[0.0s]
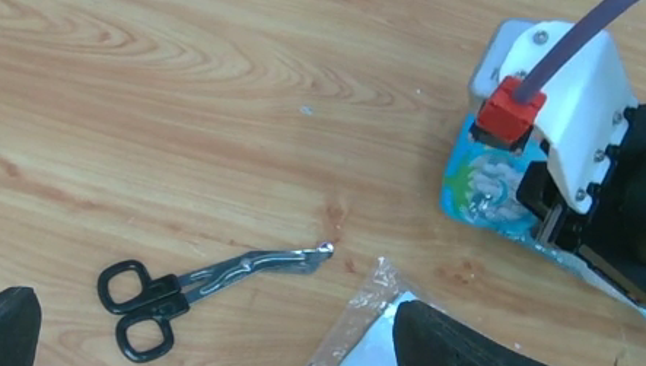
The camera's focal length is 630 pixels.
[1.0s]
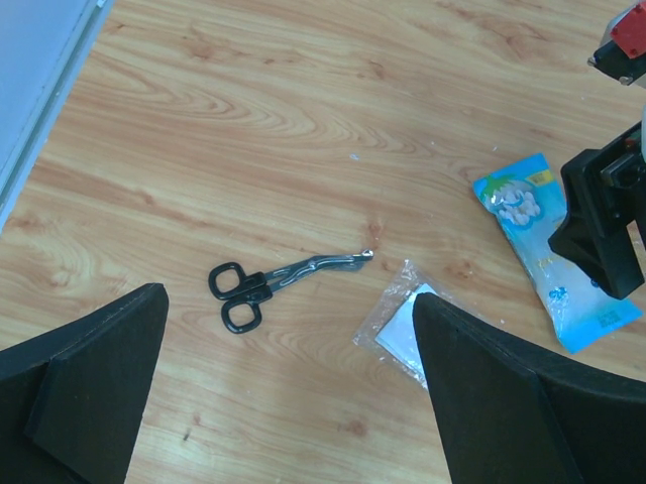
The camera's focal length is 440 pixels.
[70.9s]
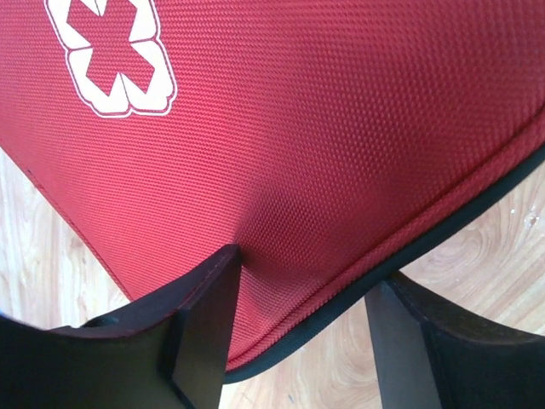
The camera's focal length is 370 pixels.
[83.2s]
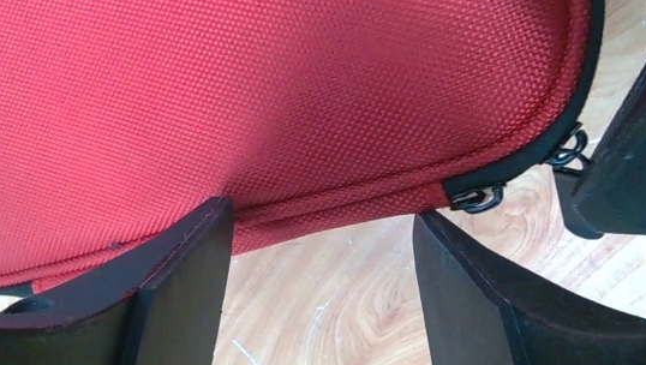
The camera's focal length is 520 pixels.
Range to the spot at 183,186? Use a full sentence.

The distance between the camera and the spot at 183,186 comes out to 15.3 cm.

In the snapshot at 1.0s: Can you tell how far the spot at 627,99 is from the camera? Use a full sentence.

In camera coordinates, the spot at 627,99 has a depth of 49.5 cm.

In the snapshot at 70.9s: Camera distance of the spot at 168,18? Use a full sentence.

The z-distance from the camera to the spot at 168,18 is 12.4 cm.

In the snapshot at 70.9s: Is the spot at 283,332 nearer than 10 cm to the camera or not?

no

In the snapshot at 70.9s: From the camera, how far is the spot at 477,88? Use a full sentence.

The distance between the camera and the spot at 477,88 comes out to 8.2 cm.

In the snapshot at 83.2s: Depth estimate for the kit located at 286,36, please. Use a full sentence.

The kit located at 286,36 appears at a camera distance of 13.1 cm.

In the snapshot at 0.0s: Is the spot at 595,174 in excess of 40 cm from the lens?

no

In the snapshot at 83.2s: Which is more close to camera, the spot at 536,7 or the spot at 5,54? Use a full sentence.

Comparing how far the spot at 536,7 and the spot at 5,54 are from the camera, the nearer is the spot at 536,7.

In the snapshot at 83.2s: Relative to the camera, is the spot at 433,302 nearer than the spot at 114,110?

yes

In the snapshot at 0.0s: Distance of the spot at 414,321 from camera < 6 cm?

no

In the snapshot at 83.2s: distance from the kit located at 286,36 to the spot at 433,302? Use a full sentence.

Between the kit located at 286,36 and the spot at 433,302, the distance is 7.4 cm.

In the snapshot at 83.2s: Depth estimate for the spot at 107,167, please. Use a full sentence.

The range from the camera to the spot at 107,167 is 16.2 cm.

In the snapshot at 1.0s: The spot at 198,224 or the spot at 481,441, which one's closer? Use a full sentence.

Comparing the spot at 481,441 and the spot at 198,224, the smaller distance from the camera belongs to the spot at 481,441.

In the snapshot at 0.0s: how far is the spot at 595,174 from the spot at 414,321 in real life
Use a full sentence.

The spot at 595,174 lies at a distance from the spot at 414,321 of about 19.8 cm.

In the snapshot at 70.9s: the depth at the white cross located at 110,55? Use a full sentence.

The camera is separated from the white cross located at 110,55 by 14.0 cm.

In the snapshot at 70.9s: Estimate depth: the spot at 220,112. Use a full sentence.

The distance between the camera and the spot at 220,112 comes out to 12.1 cm.

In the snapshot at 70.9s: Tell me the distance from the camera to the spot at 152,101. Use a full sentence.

The spot at 152,101 has a depth from the camera of 13.6 cm.

